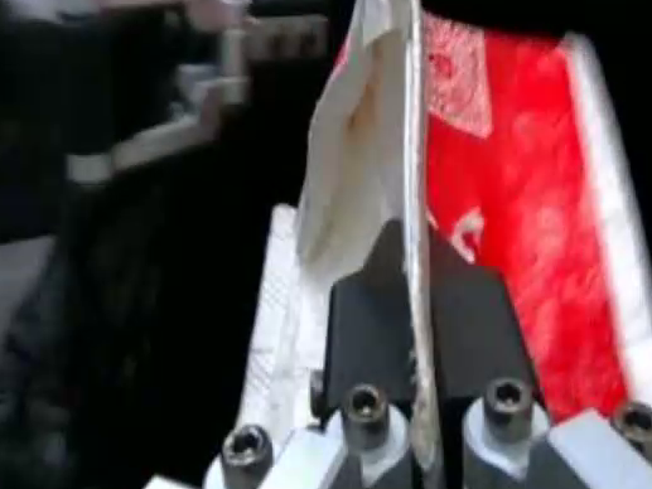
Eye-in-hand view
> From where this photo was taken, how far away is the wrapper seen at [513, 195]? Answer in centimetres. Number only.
16.1
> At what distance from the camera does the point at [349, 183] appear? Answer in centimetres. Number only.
14.8
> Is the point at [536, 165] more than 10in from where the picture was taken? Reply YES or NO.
NO.
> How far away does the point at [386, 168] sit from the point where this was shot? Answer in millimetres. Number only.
137
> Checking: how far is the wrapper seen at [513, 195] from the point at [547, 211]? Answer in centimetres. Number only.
0.9
